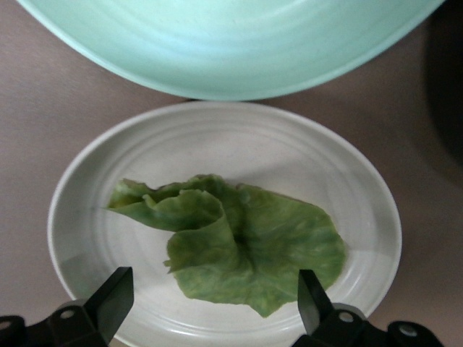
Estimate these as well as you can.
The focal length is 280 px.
Prompt: what sideways move puts the gripper in line with the green lettuce leaf? Answer in mm. Positive means right.
Response: 15

Prompt: image from the wrist: is it up or down to get on the green lettuce leaf
Response: up

Prompt: Looking at this frame, how far are the fingertips from the green plate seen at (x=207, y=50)? Answer in mm.
Response: 125

